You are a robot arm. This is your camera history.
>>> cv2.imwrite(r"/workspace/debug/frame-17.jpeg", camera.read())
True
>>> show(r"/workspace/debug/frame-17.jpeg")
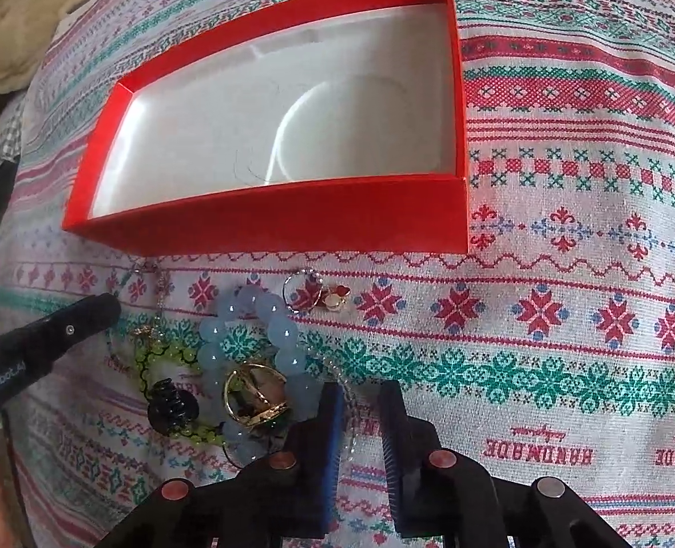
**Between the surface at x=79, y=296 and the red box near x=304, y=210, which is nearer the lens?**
red box near x=304, y=210

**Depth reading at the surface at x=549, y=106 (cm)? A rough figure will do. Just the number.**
12

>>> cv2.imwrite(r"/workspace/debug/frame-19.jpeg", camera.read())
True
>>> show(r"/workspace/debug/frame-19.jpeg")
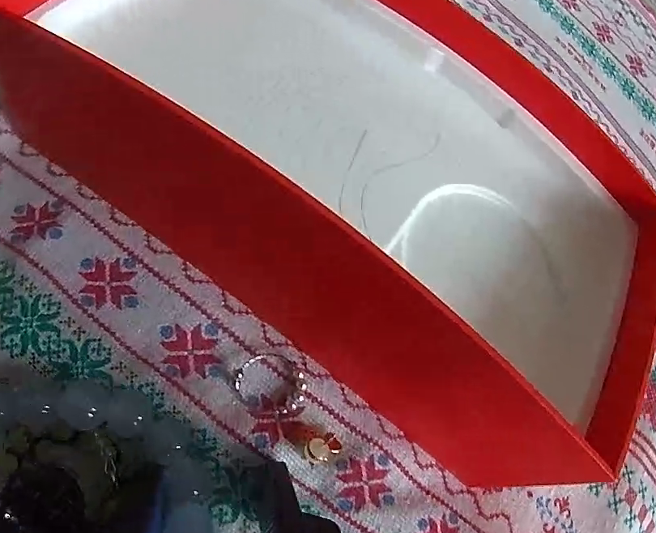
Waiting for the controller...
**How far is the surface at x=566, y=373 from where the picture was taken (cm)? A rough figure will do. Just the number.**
11

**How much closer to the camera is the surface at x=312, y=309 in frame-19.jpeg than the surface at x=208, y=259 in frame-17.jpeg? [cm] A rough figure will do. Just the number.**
5

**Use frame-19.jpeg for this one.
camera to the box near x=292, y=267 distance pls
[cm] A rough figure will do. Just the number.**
10

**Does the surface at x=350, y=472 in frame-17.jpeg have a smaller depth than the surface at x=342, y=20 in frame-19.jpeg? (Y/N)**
Y

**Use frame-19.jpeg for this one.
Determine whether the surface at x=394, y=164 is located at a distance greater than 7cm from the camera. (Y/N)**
Y

